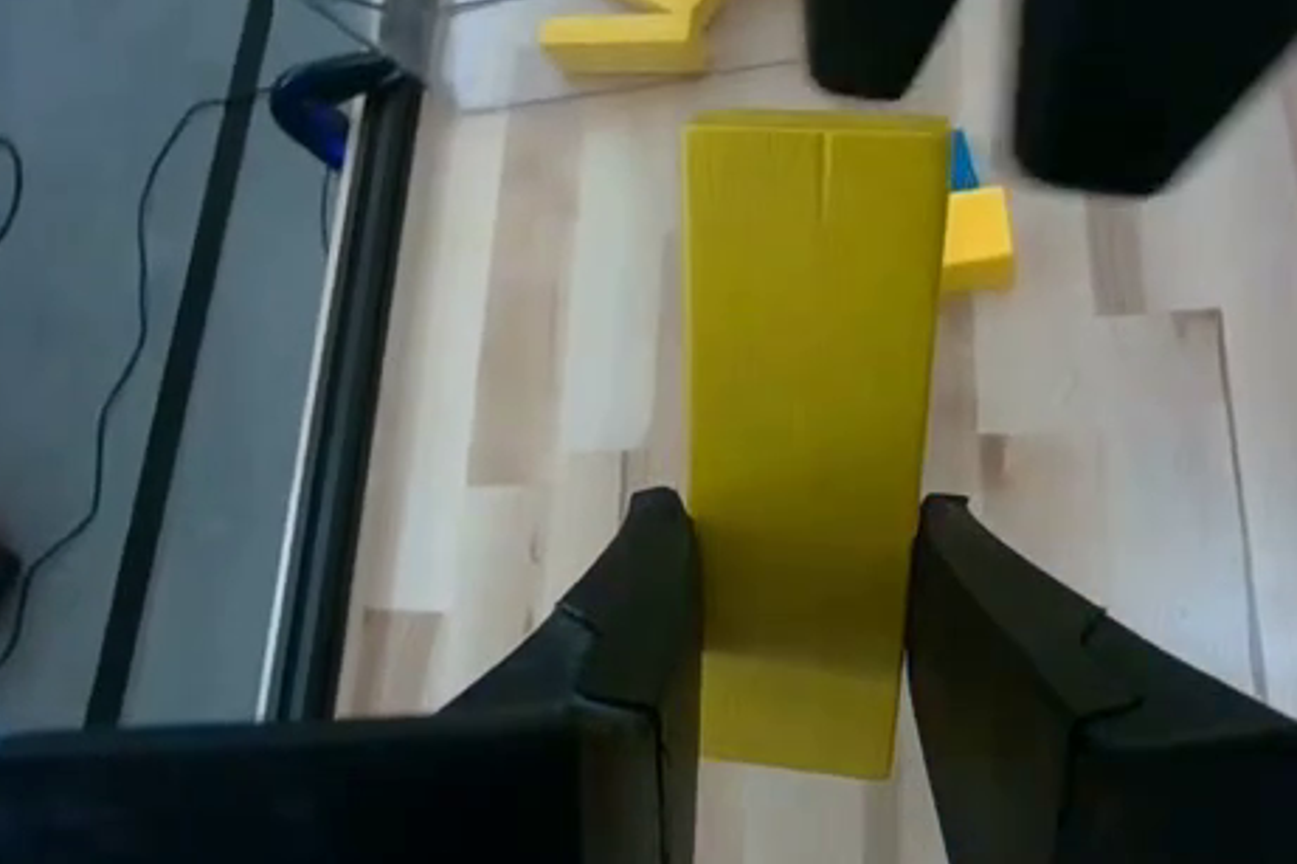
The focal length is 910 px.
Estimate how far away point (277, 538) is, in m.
1.476
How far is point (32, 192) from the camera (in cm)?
191.5
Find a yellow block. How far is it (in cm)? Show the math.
Location: (803, 437)
Edges: (687, 446), (924, 446)
Size in pixels = 924 − 687 = 237 px
Real size ≈ 2.4 cm
Depth = focal length × real size / size in pixels = 910 × 2.4 / 237 = 9.2 cm
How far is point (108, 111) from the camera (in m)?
1.916
